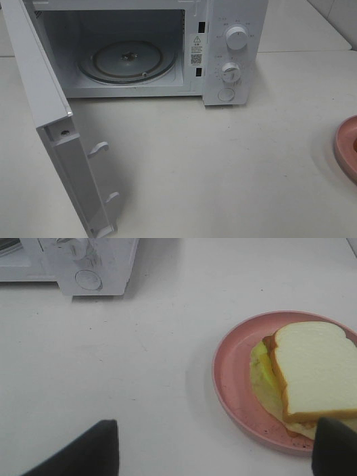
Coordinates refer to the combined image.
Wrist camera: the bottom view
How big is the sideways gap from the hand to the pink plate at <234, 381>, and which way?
2.8 cm to the right.
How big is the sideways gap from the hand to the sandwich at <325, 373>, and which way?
12.7 cm to the right.
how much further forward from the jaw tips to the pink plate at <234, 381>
Around 28.3 cm.
